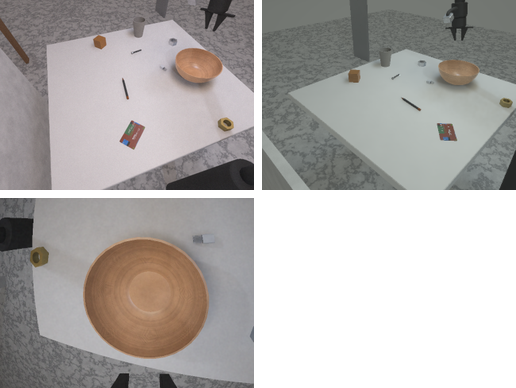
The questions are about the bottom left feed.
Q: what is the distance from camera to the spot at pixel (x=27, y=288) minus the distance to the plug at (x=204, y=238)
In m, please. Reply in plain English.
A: That's about 1.221 m.
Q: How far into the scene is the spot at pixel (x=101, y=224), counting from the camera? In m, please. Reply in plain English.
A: 0.286 m.
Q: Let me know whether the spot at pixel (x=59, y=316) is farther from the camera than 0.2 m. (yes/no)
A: yes
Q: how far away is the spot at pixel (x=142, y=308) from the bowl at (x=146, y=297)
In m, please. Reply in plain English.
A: They're about 0.023 m apart.
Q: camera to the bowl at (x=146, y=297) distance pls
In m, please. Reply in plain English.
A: Roughly 0.296 m.
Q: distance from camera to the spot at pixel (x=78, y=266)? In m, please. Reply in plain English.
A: 0.322 m.
